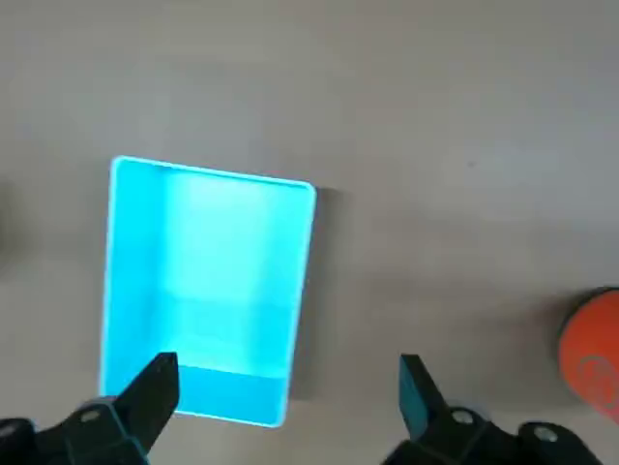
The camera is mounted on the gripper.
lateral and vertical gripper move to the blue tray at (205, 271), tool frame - left by 6 inches; down by 2 inches
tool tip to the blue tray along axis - 16 inches
